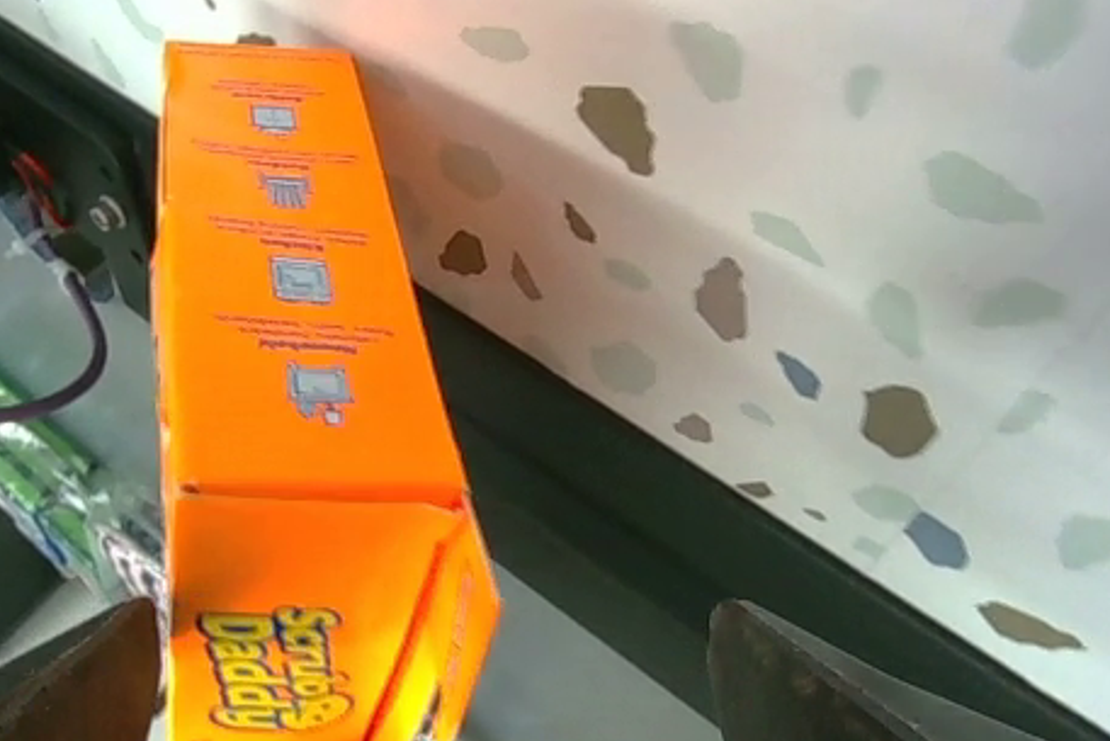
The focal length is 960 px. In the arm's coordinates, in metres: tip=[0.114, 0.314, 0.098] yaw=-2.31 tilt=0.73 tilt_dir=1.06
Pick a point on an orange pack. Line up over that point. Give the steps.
Orange pack: pixel (329, 560)
Where the gripper would land: (438, 605)
Gap right in the picture ~ -0.013 m
Gap up in the picture ~ 0.010 m
Picture right, in the arm's axes = (cos(yaw), sin(yaw)) = (cos(-2.31), sin(-2.31)) = (-0.674, -0.739)
Picture up, in the arm's axes = (-sin(yaw), cos(yaw)) = (0.739, -0.674)
Move = gap right * picture right + gap up * picture up = -0.013 * (-0.674, -0.739) + 0.010 * (0.739, -0.674) = (0.016, 0.003) m
Target = tip + move = (0.114, 0.314) + (0.016, 0.003) = (0.130, 0.317) m
Distance to move = sqrt(0.016**2 + 0.003**2) = 0.016 m
Lined up to begin with (within 0.02 m)? 0.016 < 0.02, so yes
